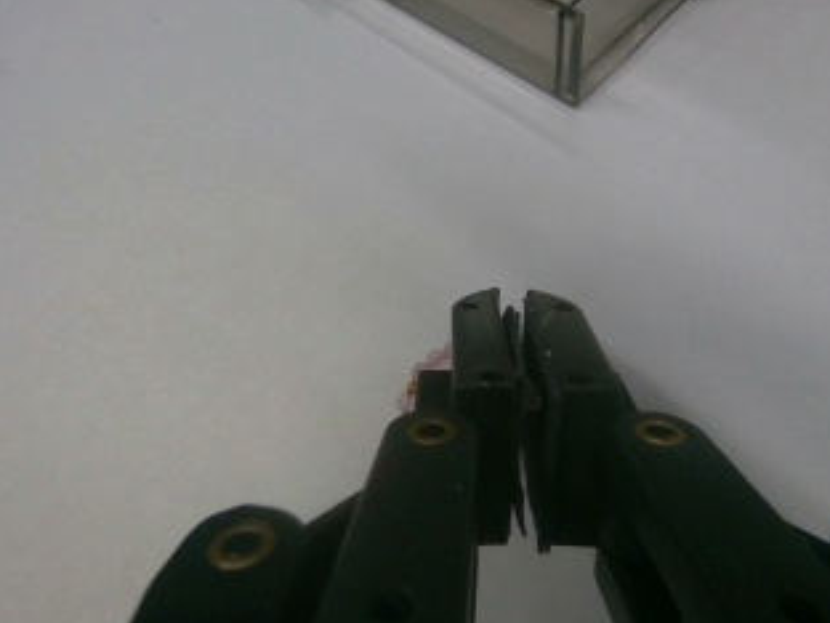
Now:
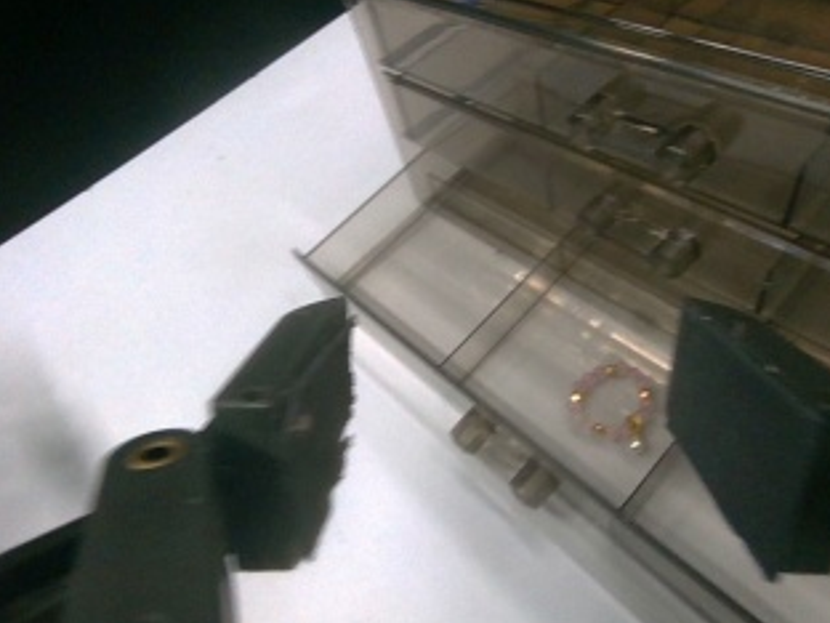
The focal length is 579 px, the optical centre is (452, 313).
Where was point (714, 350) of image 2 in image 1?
on the gripper
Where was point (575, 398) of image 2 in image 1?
out of view
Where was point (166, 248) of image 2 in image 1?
out of view
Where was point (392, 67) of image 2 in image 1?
out of view
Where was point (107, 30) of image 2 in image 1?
out of view
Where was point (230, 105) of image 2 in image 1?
out of view
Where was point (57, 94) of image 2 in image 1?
out of view
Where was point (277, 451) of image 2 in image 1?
on the gripper
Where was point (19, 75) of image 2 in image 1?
out of view
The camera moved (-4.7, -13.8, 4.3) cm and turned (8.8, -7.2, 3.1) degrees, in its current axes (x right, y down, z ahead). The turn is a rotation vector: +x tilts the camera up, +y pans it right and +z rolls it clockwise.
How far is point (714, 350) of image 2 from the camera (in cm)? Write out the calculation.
Match in image 1: it moves with the camera, so can't triangulate
Depth by eye: about 8.8 cm
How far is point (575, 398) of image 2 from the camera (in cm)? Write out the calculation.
Match in image 1: out of view, so can't triangulate
Depth by eye: about 19.4 cm
